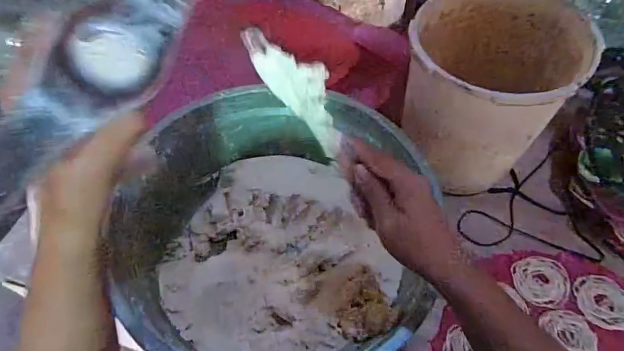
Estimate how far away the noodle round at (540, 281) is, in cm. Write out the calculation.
Edge pixels: (512, 281), (570, 281)
Physical size ≈ 8.4 cm
Size in pixels = 570 - 512 = 58 px
Focal length ≈ 410 px
Distance from the camera = focal length · physical size / size in pixels = 410 · 8.4 / 58 = 59.4 cm
